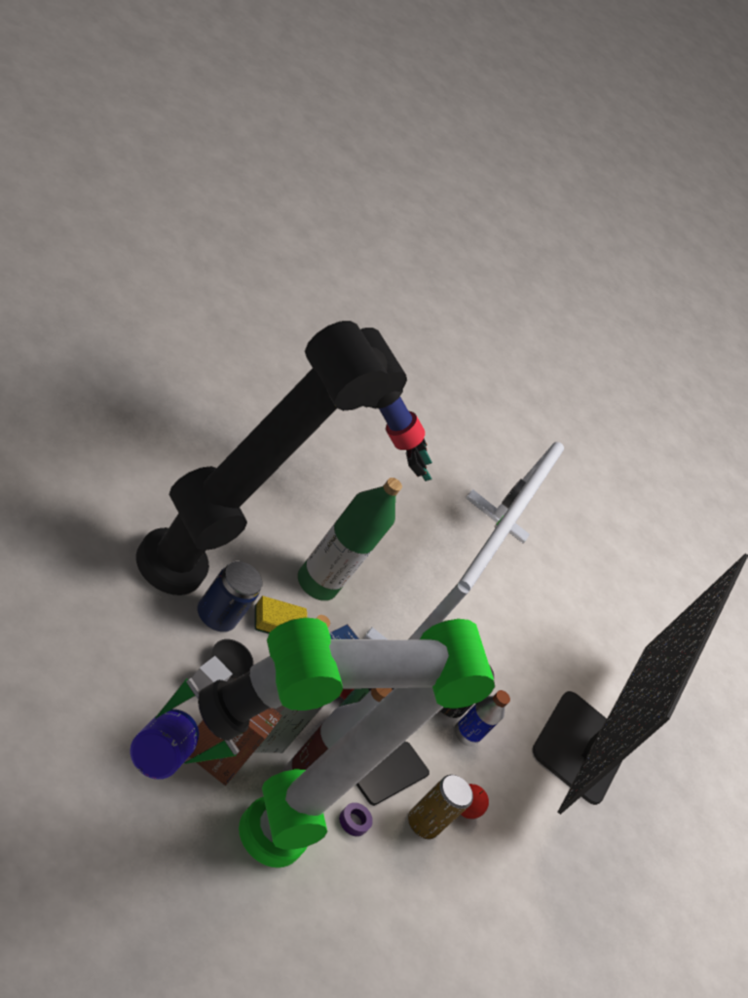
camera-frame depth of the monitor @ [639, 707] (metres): 2.87
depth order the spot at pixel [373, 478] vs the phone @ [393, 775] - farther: spot at pixel [373, 478]
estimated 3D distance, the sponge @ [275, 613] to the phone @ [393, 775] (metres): 0.37
